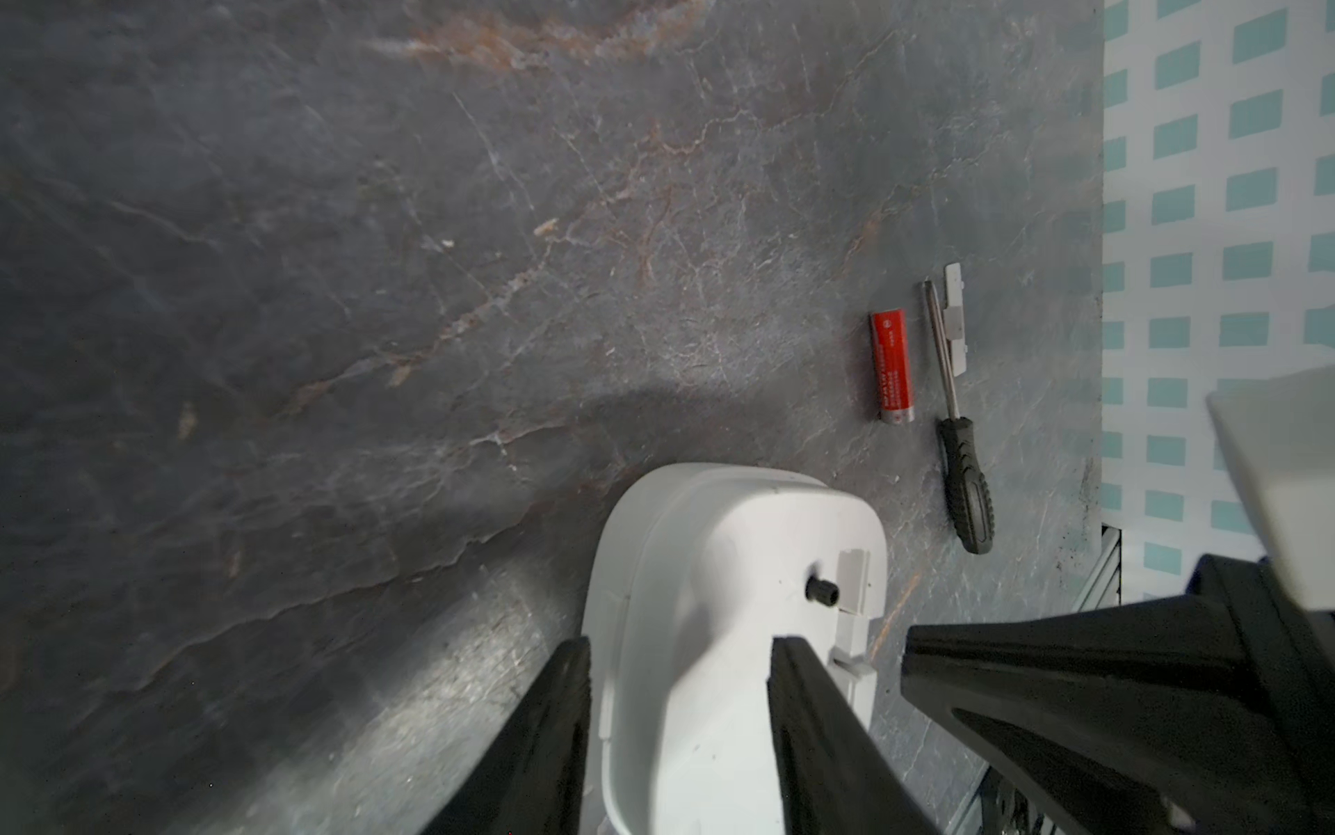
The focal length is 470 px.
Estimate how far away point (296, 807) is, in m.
0.09
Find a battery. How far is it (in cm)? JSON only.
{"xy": [887, 323], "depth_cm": 20.1}
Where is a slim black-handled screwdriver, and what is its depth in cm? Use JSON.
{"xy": [966, 485], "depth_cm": 25.1}
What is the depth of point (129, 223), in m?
0.07
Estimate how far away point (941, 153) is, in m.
0.24
